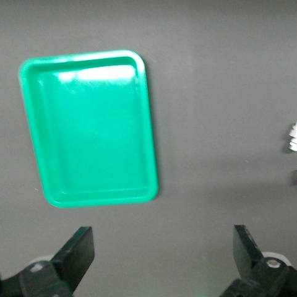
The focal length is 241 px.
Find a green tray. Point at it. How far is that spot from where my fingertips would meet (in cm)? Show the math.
Where the fingertips would meet: at (164, 241), depth ≈ 16.4 cm
Green tray: at (91, 130), depth ≈ 54.8 cm
Forward = object depth - fingertip depth = 54.8 - 16.4 = 38.4 cm
Right of the fingertips ≈ -19.2 cm
Down from the fingertips ≈ -11.0 cm
Straight-line distance = √(forward² + right² + down²) = √(38.4² + (-19.2)² + (-11.0)²) = 44.3 cm
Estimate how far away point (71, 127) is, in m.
0.548
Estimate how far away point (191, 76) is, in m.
0.521
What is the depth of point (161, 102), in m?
0.533
